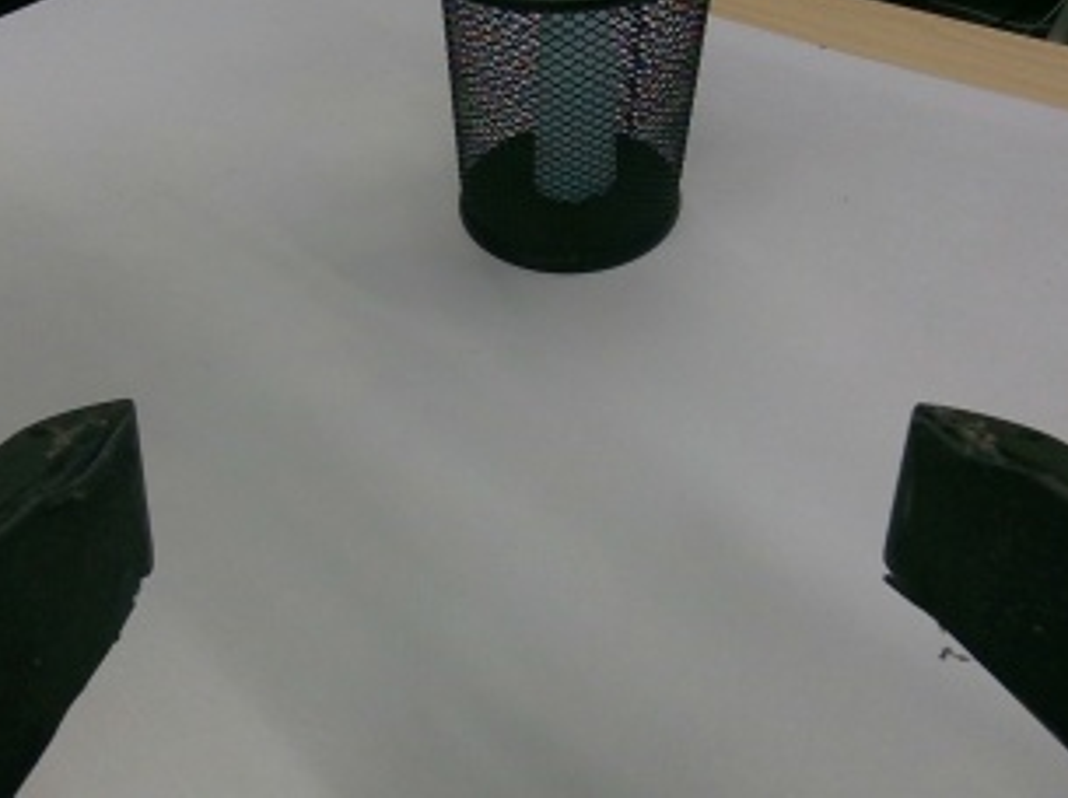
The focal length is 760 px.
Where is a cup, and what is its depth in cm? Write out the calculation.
Position in the image: (653, 117)
Edges: (453, 115), (691, 115)
Size in the image = 691 − 453 = 238 px
Real size ≈ 7.5 cm
Distance = focal length × real size / size in the image = 760 × 7.5 / 238 = 23.9 cm
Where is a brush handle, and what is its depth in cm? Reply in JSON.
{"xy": [572, 117], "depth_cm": 22.2}
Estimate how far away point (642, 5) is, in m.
0.197
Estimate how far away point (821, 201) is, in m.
0.278
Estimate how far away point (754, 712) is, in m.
0.172
